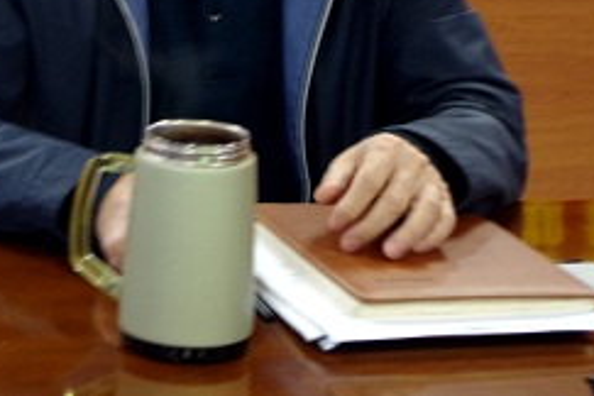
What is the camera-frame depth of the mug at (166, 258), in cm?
212.1
